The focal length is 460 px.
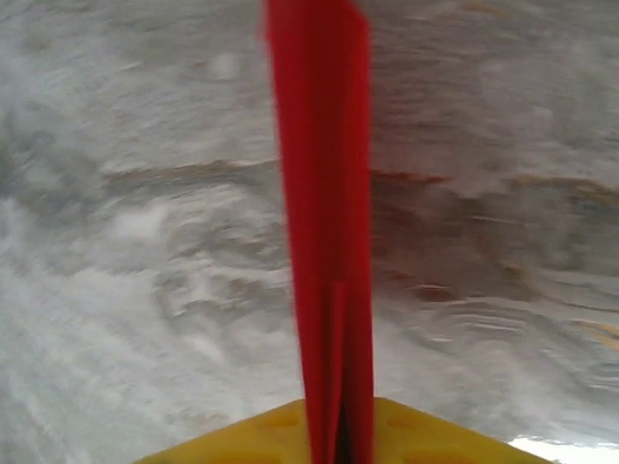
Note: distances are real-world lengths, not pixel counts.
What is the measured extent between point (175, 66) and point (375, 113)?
0.304 feet

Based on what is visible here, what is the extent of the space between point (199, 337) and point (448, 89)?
0.468ft

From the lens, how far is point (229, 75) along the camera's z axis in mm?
179

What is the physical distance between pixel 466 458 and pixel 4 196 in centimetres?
29.6

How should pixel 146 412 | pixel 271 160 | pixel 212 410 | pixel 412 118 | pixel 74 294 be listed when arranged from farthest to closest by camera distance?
pixel 74 294
pixel 146 412
pixel 212 410
pixel 271 160
pixel 412 118

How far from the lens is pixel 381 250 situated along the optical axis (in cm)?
15.2

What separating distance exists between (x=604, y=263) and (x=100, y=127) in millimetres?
213

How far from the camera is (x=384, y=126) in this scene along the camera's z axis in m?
0.147

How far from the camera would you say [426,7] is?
136 mm

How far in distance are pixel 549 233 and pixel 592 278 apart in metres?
0.017

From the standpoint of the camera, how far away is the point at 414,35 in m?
0.139

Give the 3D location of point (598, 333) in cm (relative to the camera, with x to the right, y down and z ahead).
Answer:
(7.9, 2.8, 12.0)

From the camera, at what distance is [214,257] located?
19.3 cm

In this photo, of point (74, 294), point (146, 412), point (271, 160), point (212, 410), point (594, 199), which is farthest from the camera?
point (74, 294)

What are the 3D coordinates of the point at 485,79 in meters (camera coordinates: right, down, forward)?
(0.050, -0.043, 0.129)

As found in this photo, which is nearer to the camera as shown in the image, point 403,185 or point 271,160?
point 403,185

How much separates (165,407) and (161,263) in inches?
2.77

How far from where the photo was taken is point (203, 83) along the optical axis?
0.186 metres

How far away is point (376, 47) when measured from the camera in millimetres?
146

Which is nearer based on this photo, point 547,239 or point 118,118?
point 547,239

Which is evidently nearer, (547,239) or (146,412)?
(547,239)

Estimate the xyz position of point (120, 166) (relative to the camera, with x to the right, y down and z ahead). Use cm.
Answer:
(-8.7, -3.0, 21.8)

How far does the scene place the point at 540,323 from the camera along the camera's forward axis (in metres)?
0.128
